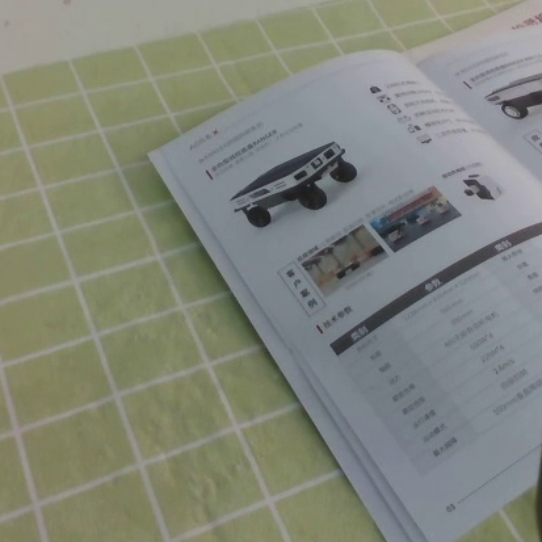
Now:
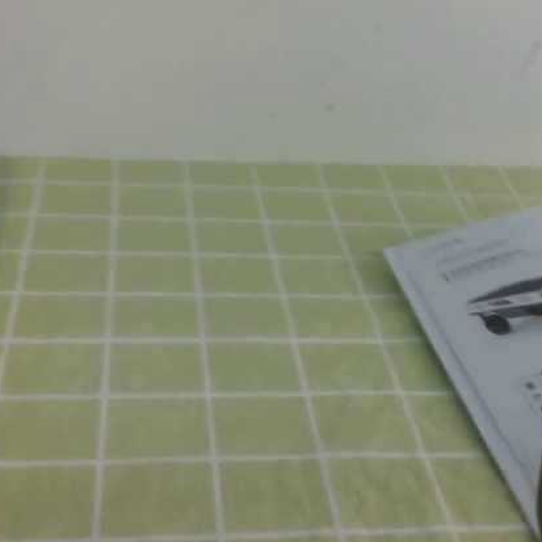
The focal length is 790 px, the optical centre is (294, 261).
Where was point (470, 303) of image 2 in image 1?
[233, 199]
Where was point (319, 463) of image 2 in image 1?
[115, 404]
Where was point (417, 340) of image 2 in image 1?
[192, 246]
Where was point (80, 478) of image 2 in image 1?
out of view
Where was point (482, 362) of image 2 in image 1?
[250, 259]
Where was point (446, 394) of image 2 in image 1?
[223, 296]
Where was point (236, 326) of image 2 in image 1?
[15, 281]
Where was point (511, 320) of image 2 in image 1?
[270, 210]
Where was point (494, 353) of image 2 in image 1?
[258, 247]
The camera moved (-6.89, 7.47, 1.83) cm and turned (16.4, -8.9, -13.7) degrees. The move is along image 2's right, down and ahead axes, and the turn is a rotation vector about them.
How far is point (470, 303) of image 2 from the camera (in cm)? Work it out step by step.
In image 1: (233, 199)
Lens distortion: small
With the camera's turn undone = (233, 199) rotated by (-16.4, 8.9, 13.7) degrees = (345, 428)
Disparity in x = 345 − 470 = -125 px
Pixels from centre = 345 − 294 = 51 px
Depth = (focal length × move right − pixels from centre × move ahead) / disparity = (790 × (-6.89) − 51 × 1.83) / (-125) = (-5443.1 − 93.33) / (-125) = -5536.43 / (-125) = 44.3 cm
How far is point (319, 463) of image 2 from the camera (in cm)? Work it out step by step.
In image 1: (115, 404)
Lens distortion: small
With the camera's turn undone = (115, 404) rotated by (-16.4, 8.9, 13.7) degrees = (171, 611)
Disparity in x = 171 − 319 = -148 px
Pixels from centre = 171 − 294 = -123 px
Depth = (focal length × move right − pixels from centre × move ahead) / disparity = (790 × (-6.89) − (-123) × 1.83) / (-148) = (-5443.1 − (-225.09)) / (-148) = -5218.01 / (-148) = 35.3 cm
